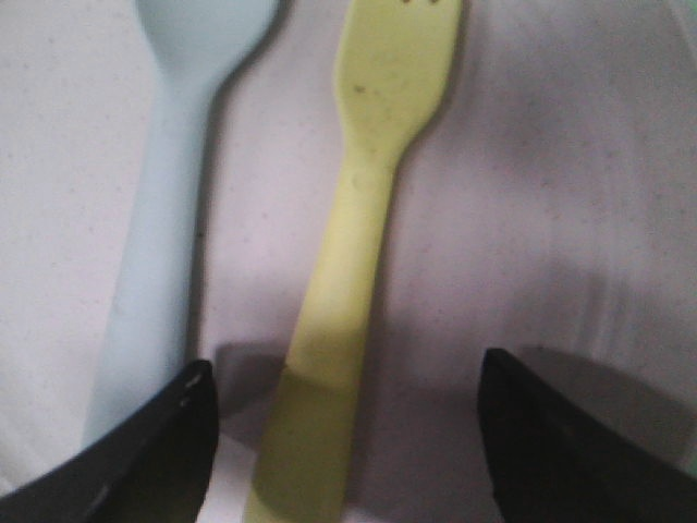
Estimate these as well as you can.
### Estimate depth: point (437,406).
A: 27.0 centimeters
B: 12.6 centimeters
B

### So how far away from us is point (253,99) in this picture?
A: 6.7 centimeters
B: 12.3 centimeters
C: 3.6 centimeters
B

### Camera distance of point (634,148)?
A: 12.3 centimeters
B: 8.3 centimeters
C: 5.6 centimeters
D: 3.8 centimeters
A

